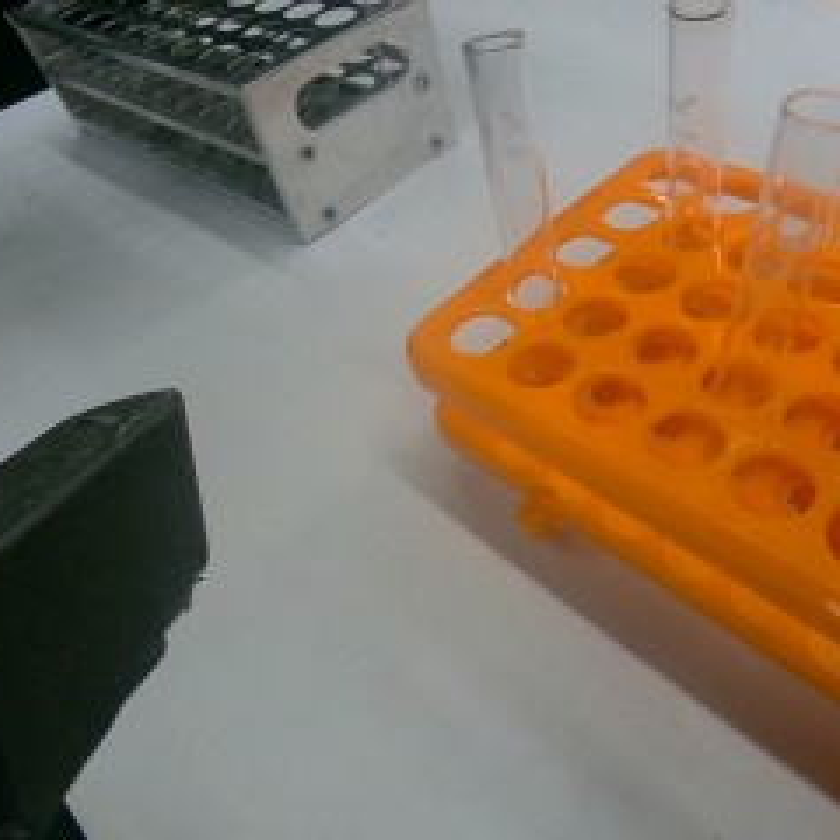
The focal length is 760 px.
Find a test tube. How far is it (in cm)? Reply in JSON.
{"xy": [824, 117], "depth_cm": 13.2}
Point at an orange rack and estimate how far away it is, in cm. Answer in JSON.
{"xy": [764, 495], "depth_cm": 16.6}
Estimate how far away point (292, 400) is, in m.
0.278
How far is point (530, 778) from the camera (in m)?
0.176
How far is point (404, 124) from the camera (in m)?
0.359
